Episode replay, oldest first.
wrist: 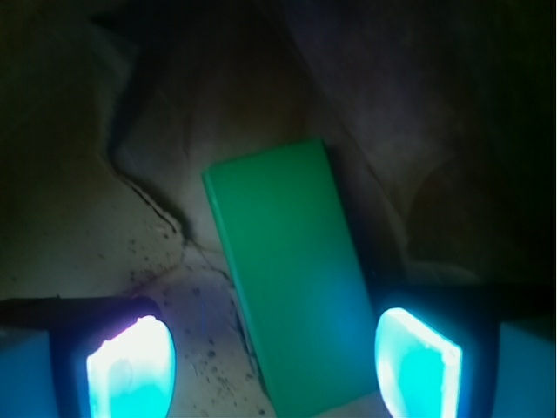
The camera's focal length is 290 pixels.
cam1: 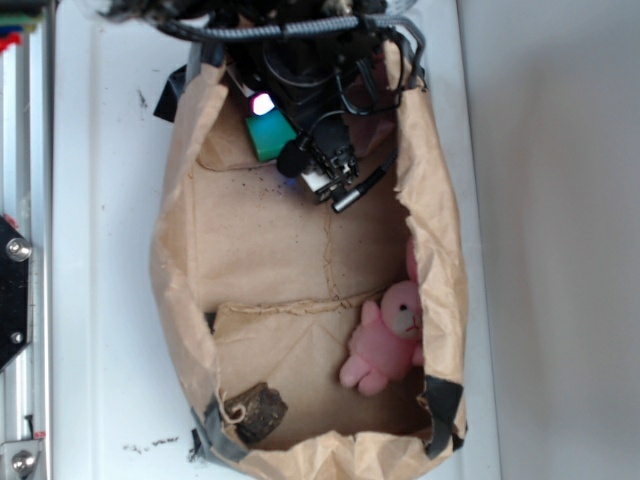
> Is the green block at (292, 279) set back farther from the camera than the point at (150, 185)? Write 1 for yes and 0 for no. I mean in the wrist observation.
0
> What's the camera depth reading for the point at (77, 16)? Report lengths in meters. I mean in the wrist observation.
It's roughly 0.087 m from the lens.
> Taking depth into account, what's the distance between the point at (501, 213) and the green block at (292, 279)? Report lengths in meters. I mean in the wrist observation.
Just about 0.071 m.
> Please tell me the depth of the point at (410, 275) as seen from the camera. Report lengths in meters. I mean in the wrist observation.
0.085 m from the camera.
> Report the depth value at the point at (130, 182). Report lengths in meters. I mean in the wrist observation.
Somewhere near 0.088 m.
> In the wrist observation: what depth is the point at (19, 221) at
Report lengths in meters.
0.089 m from the camera.
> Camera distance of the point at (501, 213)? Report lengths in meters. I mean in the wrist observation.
The depth is 0.084 m.
